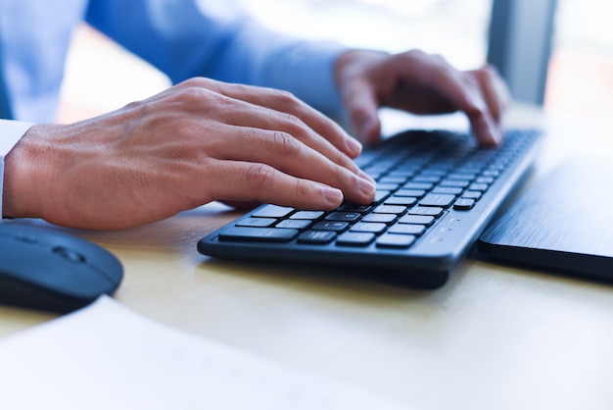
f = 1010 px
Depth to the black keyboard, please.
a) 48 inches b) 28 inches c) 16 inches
b
